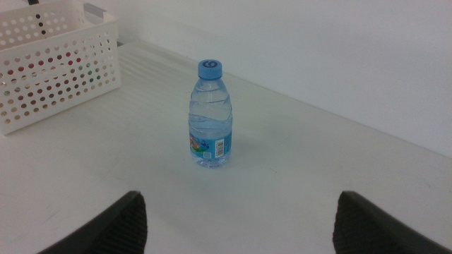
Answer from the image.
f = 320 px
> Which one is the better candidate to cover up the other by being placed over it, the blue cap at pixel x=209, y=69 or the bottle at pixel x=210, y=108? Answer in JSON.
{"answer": "the bottle"}
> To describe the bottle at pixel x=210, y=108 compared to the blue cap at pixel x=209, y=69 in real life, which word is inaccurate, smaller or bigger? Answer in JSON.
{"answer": "smaller"}
